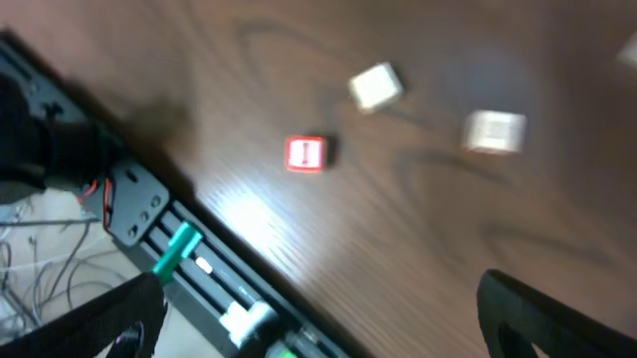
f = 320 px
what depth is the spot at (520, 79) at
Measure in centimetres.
28.8 centimeters
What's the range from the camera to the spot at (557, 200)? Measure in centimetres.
28.0 centimeters
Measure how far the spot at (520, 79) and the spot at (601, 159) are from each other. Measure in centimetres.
9.7 centimeters
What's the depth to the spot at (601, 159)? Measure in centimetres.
27.6 centimeters
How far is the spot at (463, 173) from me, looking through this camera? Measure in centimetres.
29.2 centimeters
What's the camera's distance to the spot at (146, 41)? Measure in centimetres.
34.1 centimeters
